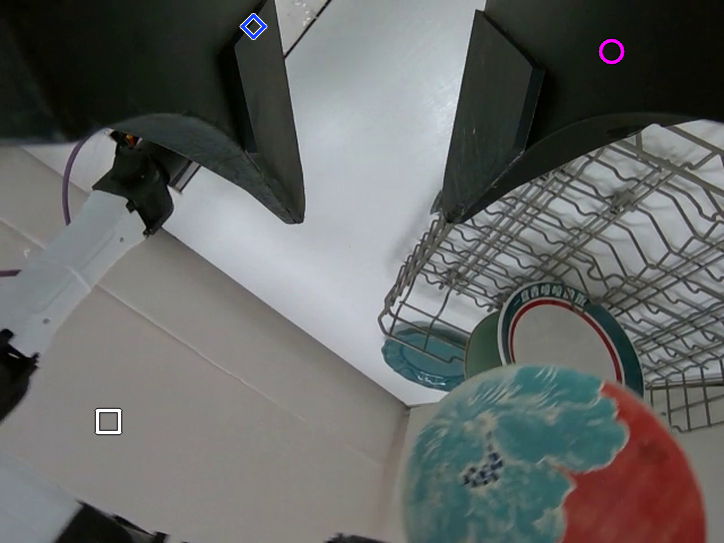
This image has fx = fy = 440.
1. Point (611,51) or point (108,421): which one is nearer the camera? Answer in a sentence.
Comparing point (611,51) with point (108,421), the nearer to the camera is point (611,51).
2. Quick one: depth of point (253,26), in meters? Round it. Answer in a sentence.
The camera sees point (253,26) at a depth of 0.08 m.
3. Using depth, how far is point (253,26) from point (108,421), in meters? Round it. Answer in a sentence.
Taking depth into account, point (253,26) and point (108,421) are 0.81 m apart.
